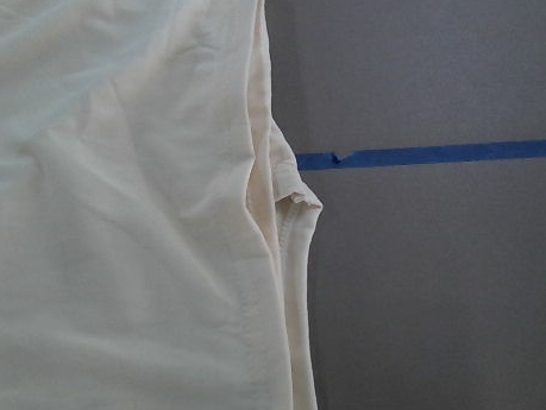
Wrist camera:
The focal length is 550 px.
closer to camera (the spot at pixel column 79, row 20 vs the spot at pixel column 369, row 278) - the spot at pixel column 369, row 278
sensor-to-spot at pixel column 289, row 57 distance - 32.1 centimetres
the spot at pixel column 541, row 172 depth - 27.8 centimetres
